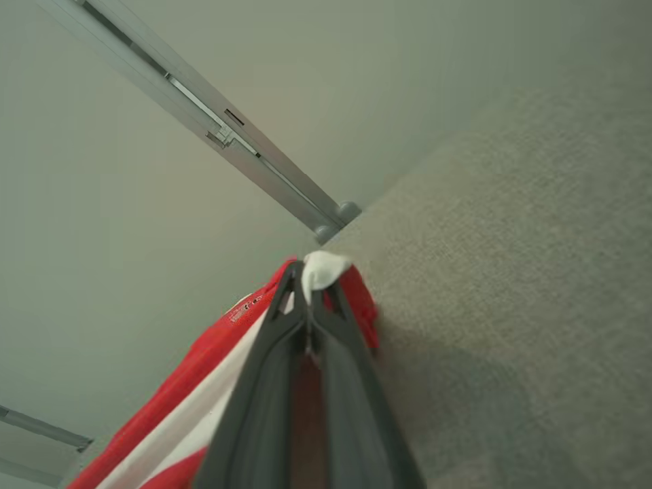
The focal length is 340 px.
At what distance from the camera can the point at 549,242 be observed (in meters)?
0.156

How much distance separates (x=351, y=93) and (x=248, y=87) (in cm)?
15.7

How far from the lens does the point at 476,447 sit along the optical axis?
12.3 centimetres

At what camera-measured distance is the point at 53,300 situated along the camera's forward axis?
0.623 m

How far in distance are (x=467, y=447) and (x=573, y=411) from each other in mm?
37

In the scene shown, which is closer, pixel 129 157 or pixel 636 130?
pixel 636 130

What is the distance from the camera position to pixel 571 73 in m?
0.214

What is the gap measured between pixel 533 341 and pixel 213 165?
1.695 ft

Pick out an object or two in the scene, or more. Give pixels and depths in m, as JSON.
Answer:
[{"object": "metal rail", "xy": [242, 150], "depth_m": 0.539}]

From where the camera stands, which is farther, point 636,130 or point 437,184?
point 437,184

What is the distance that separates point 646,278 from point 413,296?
90 millimetres

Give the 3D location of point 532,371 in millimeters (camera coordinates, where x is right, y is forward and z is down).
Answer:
(75, 128, 47)

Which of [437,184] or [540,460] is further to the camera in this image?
[437,184]

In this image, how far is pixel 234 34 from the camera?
0.448 metres

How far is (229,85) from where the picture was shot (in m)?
0.483

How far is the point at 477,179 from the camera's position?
0.209 meters

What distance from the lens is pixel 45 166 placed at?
0.489m

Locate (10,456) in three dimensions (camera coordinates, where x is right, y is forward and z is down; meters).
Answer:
(-0.777, 0.730, 0.527)
